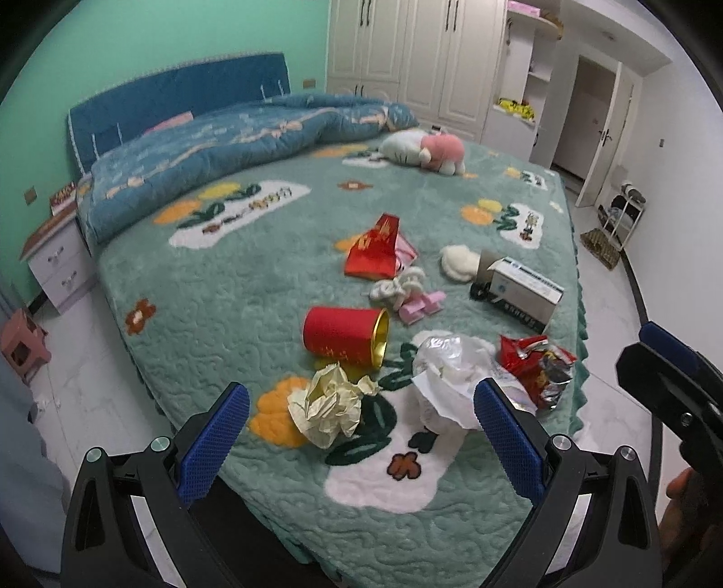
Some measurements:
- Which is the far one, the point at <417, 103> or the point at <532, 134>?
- Checking the point at <417, 103> against the point at <532, 134>, the farther from the camera turns out to be the point at <417, 103>.
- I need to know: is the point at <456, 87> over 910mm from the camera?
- Yes
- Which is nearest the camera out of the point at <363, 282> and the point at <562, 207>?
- In the depth comparison of the point at <363, 282> and the point at <562, 207>, the closer one is the point at <363, 282>.
